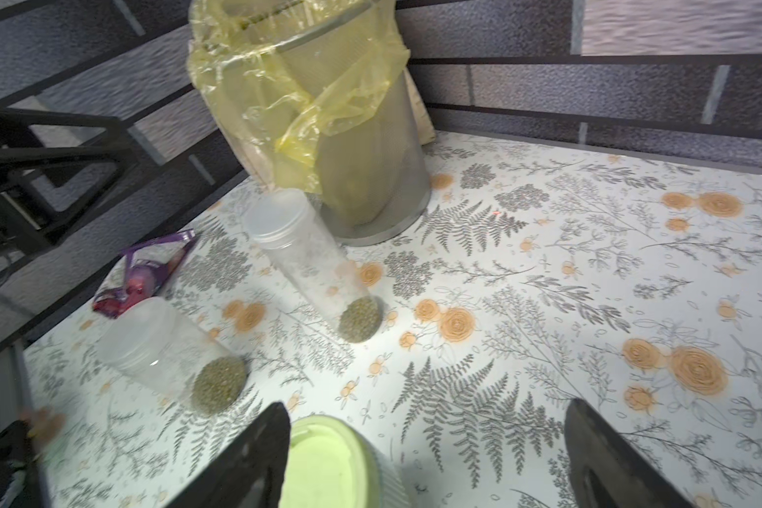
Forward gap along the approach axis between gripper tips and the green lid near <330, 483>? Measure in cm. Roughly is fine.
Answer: 4 cm
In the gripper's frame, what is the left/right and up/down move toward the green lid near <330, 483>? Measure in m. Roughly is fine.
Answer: left 0.05 m, down 0.10 m
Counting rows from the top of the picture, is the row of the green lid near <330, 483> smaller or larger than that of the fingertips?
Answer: larger
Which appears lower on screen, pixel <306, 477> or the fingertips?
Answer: pixel <306, 477>
